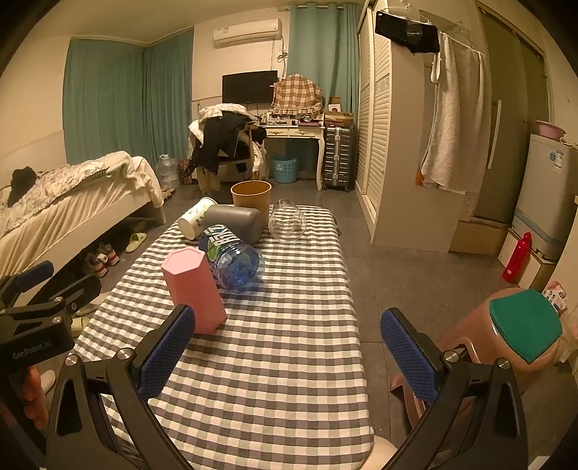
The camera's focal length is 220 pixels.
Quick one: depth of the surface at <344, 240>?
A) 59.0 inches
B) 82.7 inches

A) 59.0 inches

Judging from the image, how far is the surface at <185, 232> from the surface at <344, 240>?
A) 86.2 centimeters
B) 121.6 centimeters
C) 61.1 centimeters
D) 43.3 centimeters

B) 121.6 centimeters

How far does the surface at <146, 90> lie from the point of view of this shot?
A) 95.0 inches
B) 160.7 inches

A) 95.0 inches

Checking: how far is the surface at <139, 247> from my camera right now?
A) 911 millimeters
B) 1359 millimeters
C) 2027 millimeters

B) 1359 millimeters

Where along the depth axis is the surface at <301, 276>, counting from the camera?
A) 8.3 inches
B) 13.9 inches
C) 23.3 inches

B) 13.9 inches

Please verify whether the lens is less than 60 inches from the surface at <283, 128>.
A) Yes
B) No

B) No

